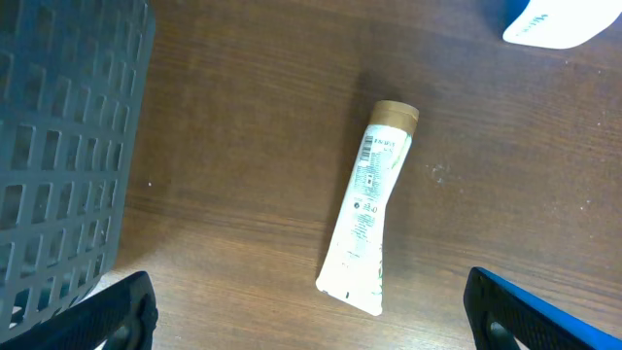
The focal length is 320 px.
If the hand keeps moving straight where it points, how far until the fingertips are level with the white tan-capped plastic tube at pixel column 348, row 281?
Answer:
About 174 mm.
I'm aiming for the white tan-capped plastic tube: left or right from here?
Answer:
Right.
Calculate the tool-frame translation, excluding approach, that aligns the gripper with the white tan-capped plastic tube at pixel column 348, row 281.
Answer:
38 mm to the right, 169 mm down.
